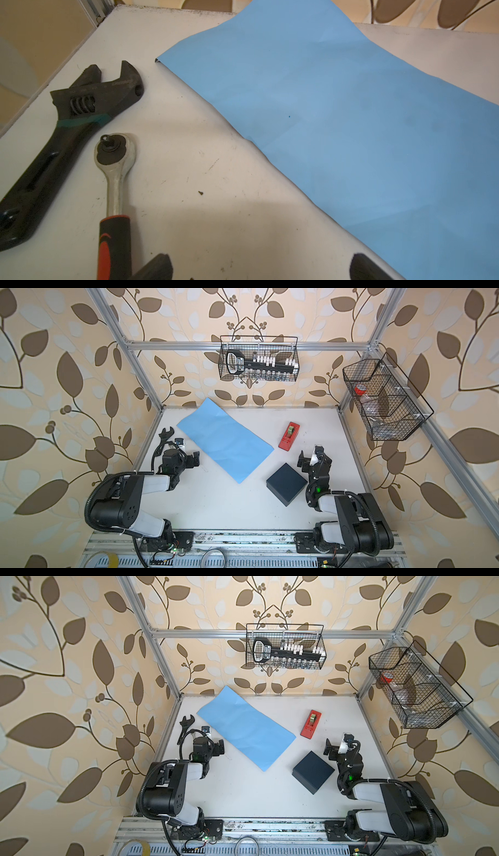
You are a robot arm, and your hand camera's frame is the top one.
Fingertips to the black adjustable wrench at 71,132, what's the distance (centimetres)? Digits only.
20.5
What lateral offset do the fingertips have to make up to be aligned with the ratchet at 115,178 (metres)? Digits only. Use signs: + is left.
0.118
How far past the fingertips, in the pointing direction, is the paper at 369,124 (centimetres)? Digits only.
14.2
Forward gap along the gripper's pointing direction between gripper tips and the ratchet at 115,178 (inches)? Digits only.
2.6
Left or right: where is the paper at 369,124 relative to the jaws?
right
